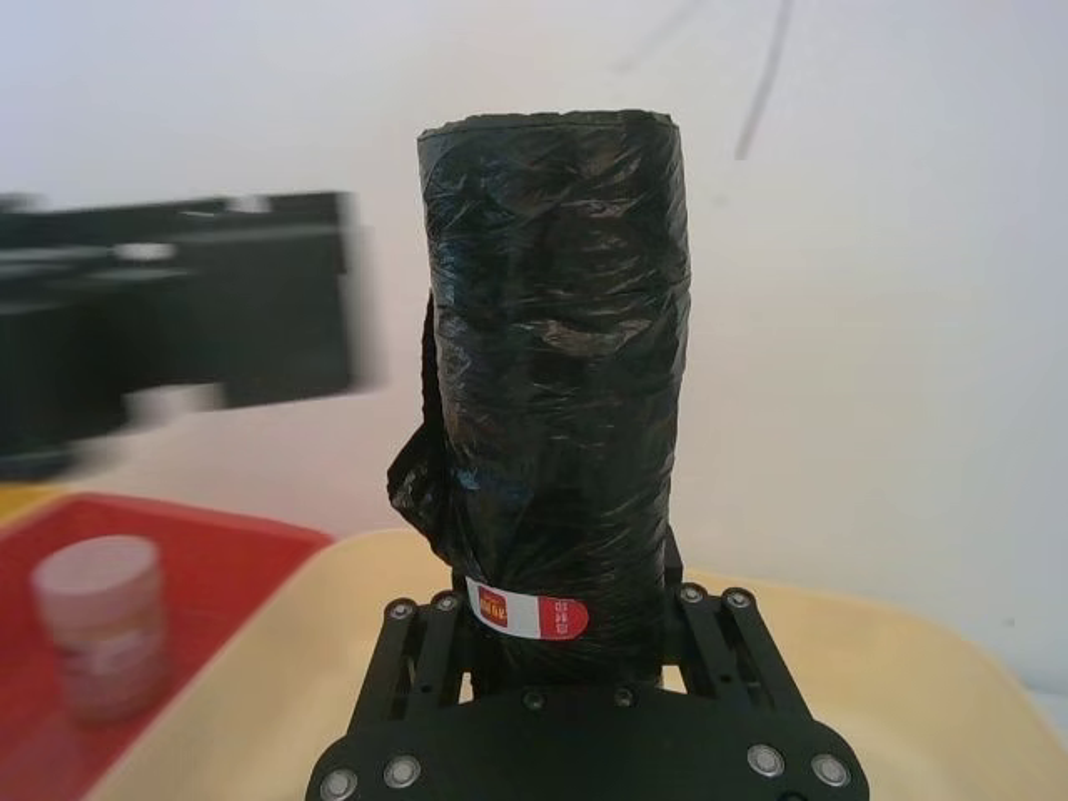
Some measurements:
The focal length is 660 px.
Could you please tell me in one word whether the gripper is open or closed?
Closed

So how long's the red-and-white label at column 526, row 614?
Approximately 2.4 cm

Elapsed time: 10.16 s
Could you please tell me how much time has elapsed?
The elapsed time is 10.16 s.

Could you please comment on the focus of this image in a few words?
Centre fairly sharp, left side blurry.

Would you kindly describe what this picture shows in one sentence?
A black gripper holds an upright roll of shiny black plastic with a small label, above a cream-coloured container, with a red container to the left and a pale wall behind.

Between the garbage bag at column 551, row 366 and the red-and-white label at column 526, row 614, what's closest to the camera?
The garbage bag

